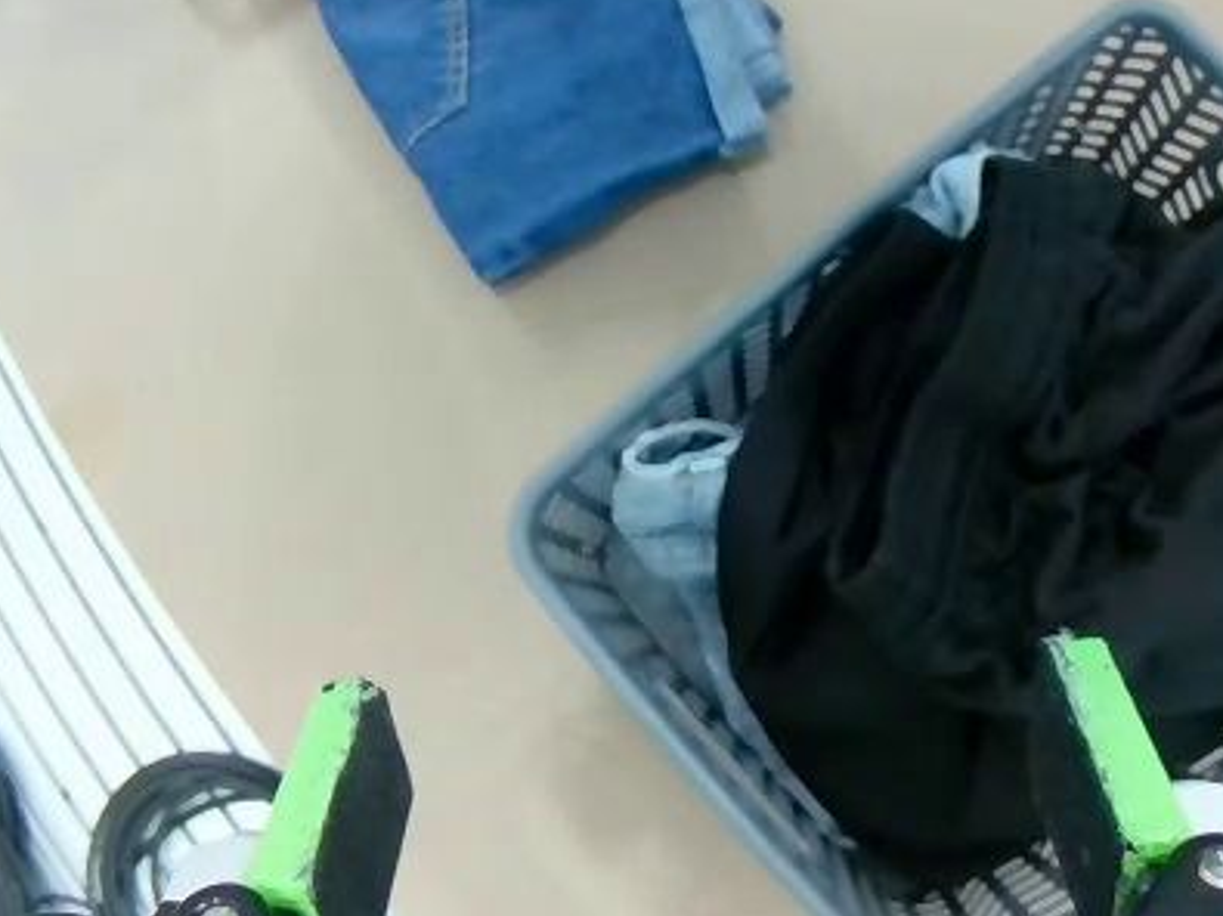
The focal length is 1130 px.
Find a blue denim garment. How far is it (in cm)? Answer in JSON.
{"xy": [667, 490], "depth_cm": 36.7}
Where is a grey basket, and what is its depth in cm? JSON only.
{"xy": [1134, 97], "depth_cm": 42.7}
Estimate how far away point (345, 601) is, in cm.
44.9
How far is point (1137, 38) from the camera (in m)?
0.40
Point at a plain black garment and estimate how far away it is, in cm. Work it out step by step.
Location: (1082, 419)
Opposite edges: (894, 215), (1165, 748)
Apparent span = √((1165 - 894)² + (748 - 215)²) = 598 px
Physical span ≈ 19.6 cm
Distance from the camera = focal length · physical span / apparent span = 1130 · 19.6 / 598 = 37.0 cm
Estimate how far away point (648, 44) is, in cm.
46.4
